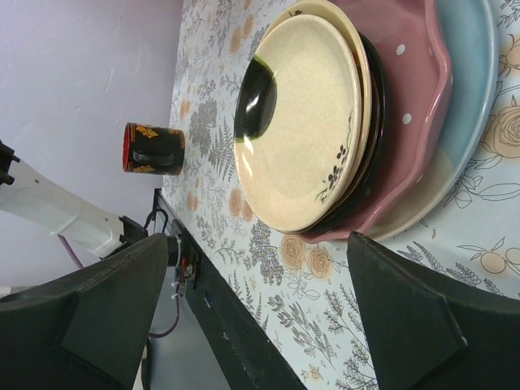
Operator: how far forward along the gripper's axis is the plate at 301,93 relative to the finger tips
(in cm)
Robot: 12.9
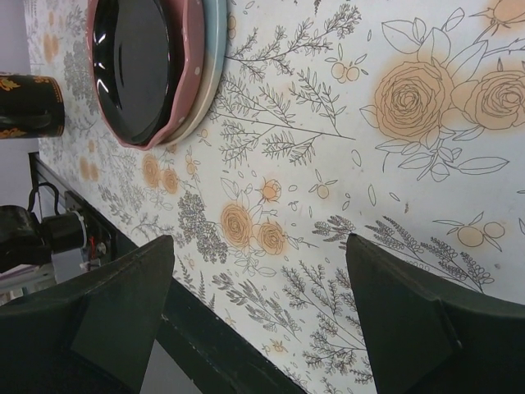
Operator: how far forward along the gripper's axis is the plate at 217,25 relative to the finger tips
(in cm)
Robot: 17.5
